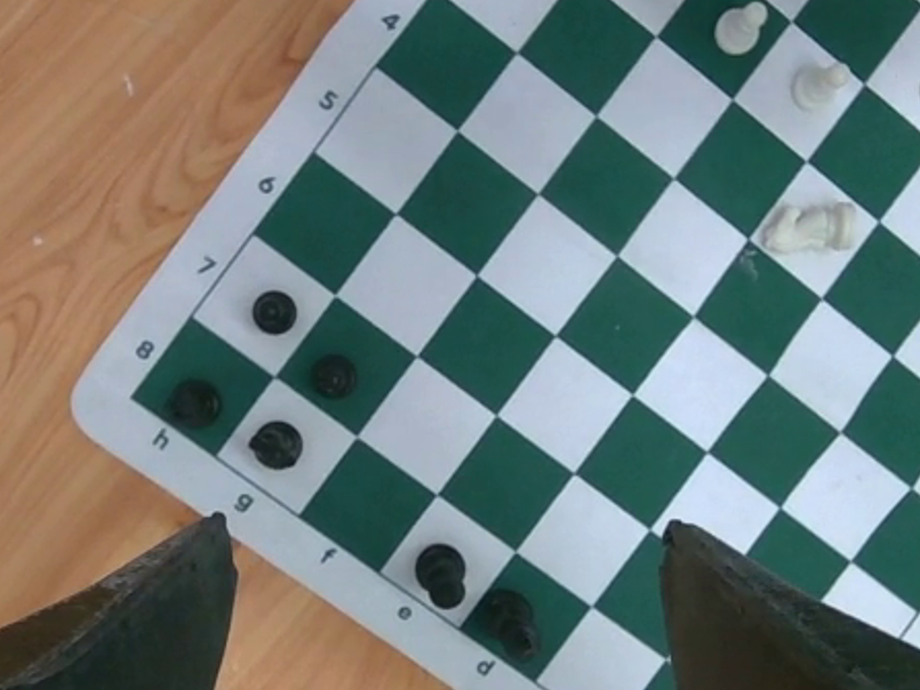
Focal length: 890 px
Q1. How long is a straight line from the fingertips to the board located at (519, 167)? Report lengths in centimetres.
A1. 21.5

